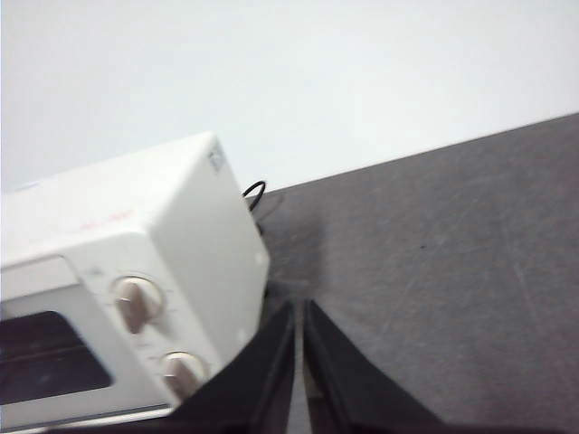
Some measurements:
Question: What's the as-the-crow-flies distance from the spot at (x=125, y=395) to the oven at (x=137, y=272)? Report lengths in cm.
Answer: 14.0

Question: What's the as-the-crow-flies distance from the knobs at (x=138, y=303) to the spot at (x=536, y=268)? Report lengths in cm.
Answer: 37.1

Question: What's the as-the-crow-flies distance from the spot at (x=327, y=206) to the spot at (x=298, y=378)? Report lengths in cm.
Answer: 32.7

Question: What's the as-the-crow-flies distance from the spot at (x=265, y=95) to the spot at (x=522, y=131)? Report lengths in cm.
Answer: 43.7

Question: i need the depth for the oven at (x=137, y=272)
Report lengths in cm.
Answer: 27.6

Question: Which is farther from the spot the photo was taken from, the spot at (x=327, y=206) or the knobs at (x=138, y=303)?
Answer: spot at (x=327, y=206)

